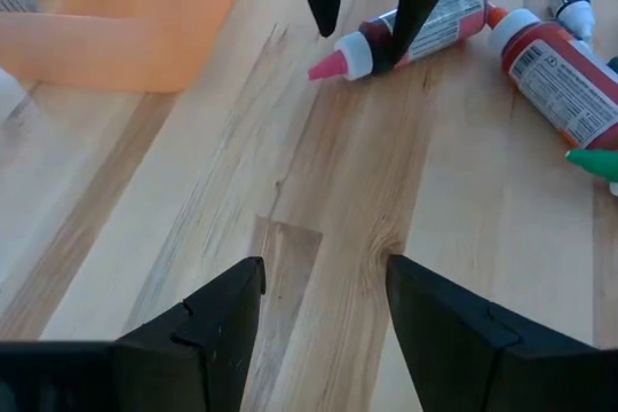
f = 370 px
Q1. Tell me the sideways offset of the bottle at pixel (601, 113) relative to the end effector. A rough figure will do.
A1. Right by 14cm.

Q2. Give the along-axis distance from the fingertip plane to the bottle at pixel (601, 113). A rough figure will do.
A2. 9cm.

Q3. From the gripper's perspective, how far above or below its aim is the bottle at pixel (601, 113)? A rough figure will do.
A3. Up by 4cm.

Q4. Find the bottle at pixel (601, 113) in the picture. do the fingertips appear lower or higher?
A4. Lower.

